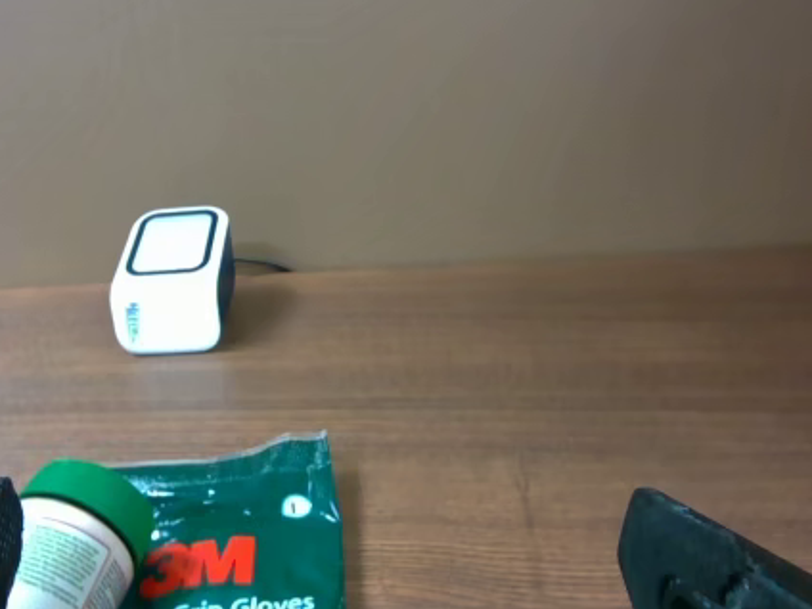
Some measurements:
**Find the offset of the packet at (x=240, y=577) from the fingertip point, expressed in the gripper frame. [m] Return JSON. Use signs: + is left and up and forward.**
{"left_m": 0.039, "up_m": -0.172, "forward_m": 0.136}

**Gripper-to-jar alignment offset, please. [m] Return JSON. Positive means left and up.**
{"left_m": 0.100, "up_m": -0.134}

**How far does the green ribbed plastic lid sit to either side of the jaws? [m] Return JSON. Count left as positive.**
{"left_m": 0.109}

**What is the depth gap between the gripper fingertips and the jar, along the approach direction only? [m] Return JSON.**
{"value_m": 0.123}

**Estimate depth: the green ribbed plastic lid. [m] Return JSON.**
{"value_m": 0.280}

